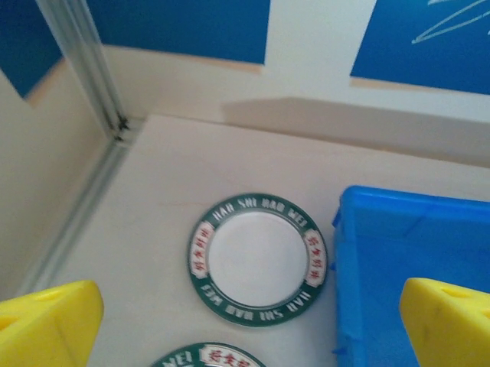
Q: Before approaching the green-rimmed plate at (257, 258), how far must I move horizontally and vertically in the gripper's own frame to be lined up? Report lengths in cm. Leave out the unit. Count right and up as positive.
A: 1, -19
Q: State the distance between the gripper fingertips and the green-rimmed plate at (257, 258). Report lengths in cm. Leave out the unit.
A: 31
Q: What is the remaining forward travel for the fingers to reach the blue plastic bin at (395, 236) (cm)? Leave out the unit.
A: 27
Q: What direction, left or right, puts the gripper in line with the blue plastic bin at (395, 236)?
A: right
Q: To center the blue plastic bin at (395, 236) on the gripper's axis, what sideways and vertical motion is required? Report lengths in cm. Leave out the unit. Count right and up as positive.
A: 20, -17
